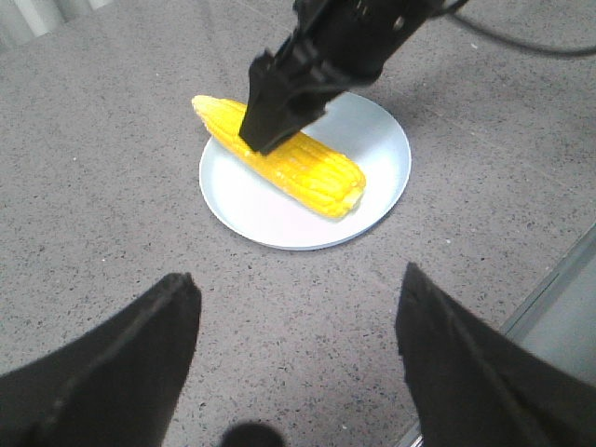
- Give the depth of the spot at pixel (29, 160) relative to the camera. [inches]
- 18.2 inches
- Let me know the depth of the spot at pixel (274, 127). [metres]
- 0.324 metres
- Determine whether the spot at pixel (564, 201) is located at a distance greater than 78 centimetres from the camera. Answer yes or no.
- No
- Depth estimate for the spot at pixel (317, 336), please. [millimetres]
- 319 millimetres
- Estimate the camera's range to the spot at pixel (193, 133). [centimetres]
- 46.2 centimetres
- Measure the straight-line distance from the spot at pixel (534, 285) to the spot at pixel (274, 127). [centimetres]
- 21.5 centimetres
